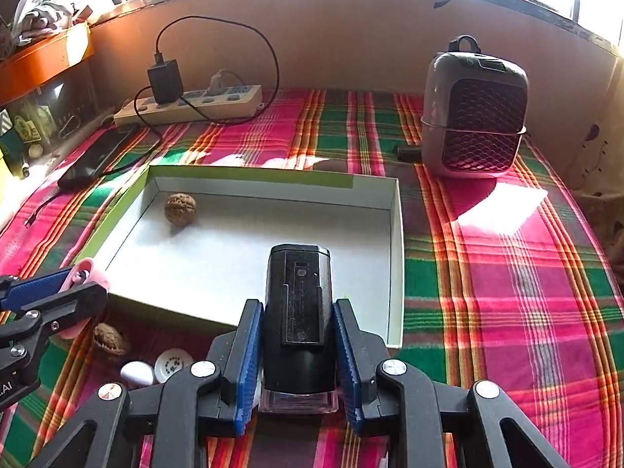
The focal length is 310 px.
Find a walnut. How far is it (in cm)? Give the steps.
Pixel: (179, 209)
Edges: (180, 193), (180, 227)
Size in pixels = 227 - 193 = 34 px
True size ~ 3.0 cm
Distance from the camera = focal length * true size / size in pixels = 310 * 3.0 / 34 = 27.4 cm
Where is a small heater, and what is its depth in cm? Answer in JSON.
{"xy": [474, 114], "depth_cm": 24.0}
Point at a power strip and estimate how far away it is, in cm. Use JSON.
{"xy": [244, 100], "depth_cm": 41.5}
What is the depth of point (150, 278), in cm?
23.3
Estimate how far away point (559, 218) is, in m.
0.25
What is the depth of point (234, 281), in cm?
22.7
